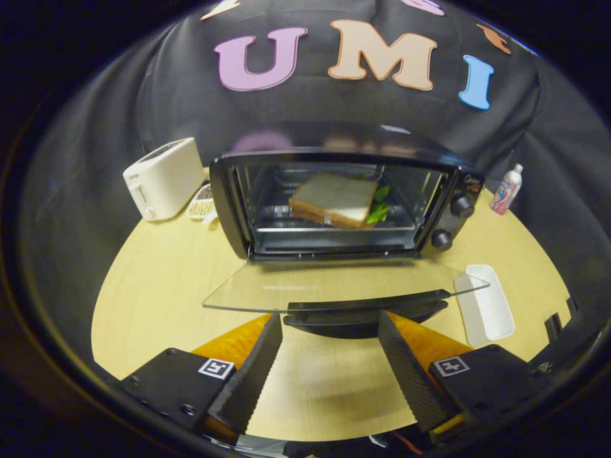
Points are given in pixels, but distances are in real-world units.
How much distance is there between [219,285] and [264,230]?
0.121 meters

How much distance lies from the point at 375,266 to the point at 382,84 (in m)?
0.628

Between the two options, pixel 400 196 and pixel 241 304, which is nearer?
pixel 241 304

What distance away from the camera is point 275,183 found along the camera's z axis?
39.4 centimetres

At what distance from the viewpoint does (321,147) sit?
0.197 meters

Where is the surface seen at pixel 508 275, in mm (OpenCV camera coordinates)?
(410, 105, 262)

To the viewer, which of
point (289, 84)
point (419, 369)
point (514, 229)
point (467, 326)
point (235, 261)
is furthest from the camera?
point (289, 84)

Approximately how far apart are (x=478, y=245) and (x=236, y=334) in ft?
1.547

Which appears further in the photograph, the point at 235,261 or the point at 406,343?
the point at 235,261

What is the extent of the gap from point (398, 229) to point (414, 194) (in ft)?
0.225

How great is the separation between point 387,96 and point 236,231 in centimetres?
64.9

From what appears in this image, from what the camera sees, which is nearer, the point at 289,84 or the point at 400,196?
the point at 400,196

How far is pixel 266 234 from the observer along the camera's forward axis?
285mm

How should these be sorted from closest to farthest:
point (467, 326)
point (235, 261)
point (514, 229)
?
point (467, 326) → point (235, 261) → point (514, 229)

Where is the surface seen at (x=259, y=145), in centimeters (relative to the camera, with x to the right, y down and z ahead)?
(-5.2, -10.1, 20.3)

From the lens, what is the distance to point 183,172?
0.467 metres

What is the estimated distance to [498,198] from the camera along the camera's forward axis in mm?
411

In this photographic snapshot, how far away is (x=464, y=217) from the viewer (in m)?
0.221

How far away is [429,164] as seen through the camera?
0.191m

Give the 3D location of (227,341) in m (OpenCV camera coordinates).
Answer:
(-0.047, 0.072, 0.096)

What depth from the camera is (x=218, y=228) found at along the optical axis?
1.266 ft

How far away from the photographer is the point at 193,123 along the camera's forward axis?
0.591 m

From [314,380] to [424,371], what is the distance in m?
0.178
